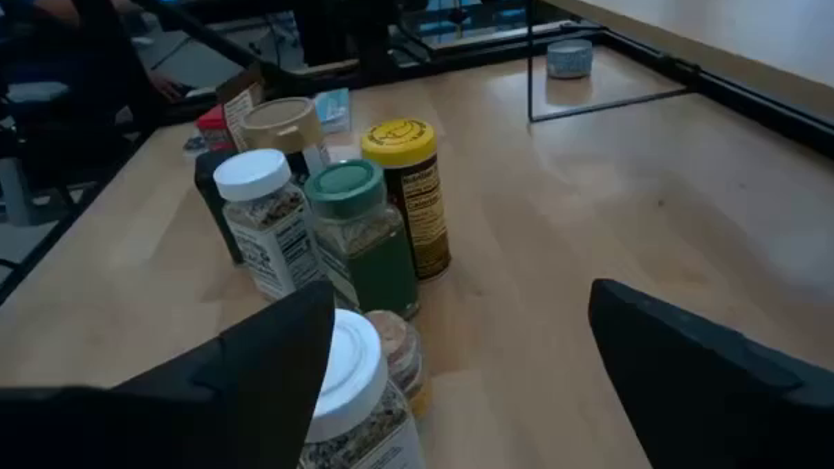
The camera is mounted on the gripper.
**How far forward of the tool tip is the white-lidded jar located at (346,385), along the tool axis?**
1.4 cm.

**Please report the left/right offset of the white-lidded jar located at (346,385) from the gripper.**
Left 3.2 cm.

**Report the white-lidded jar located at (346,385)'s offset above or below the gripper's aim line in the tool frame.**
Down 3.9 cm.

